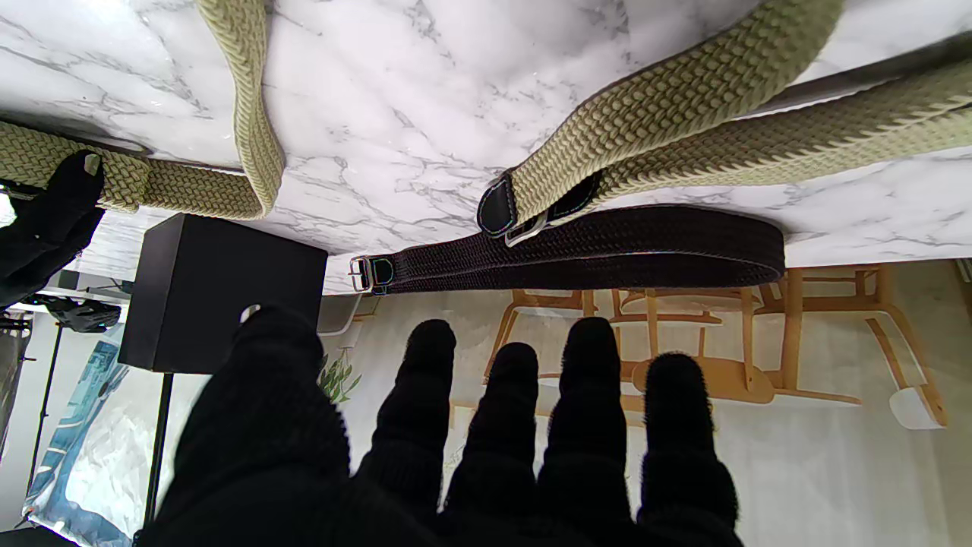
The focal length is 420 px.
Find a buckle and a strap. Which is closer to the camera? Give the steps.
Buckle: at (531, 222), depth ≈ 24.9 cm
Strap: at (656, 245), depth ≈ 27.9 cm
Depths: 24.9 < 27.9
Closer to the camera: buckle
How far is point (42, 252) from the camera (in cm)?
24.7
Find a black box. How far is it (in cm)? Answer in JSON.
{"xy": [217, 267], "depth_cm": 39.3}
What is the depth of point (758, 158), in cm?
17.8
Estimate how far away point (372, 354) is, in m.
0.876
